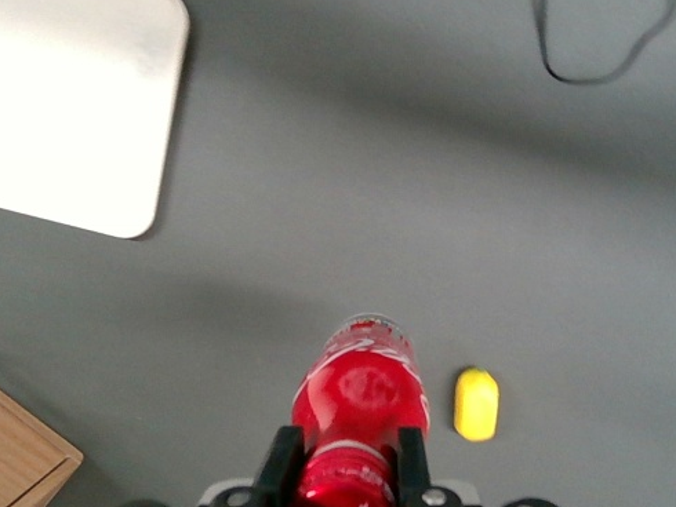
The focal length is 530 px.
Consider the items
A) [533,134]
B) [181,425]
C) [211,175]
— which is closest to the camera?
[533,134]

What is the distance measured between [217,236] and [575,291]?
405 millimetres

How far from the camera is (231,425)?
2.071 feet

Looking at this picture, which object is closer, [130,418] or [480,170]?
[480,170]

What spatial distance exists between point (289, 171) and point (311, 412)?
44.8 cm

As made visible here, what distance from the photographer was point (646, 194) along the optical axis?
0.555 meters

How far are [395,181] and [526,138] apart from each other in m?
0.147

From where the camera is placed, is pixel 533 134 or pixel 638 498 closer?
pixel 533 134

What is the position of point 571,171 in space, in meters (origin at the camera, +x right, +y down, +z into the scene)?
(0.252, -0.089, 0.559)

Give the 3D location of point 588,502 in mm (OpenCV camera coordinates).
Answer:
(302, 301, 605)

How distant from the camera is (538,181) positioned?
22.18 inches

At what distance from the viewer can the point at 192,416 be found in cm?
63.4

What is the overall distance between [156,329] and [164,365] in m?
0.044

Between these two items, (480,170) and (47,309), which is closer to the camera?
(480,170)

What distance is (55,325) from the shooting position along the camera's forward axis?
634 mm

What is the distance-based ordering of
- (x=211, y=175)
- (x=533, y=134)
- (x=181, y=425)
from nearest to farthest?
(x=533, y=134) < (x=211, y=175) < (x=181, y=425)

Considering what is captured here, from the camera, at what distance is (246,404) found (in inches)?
24.65

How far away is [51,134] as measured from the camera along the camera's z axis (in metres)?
0.604

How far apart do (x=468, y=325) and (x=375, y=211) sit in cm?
16.6

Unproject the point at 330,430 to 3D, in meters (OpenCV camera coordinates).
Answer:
(-0.002, 0.049, 0.147)

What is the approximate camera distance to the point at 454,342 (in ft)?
1.950

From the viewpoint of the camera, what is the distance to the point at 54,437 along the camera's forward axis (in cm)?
64.6

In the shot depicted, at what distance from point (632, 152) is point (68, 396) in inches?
27.56
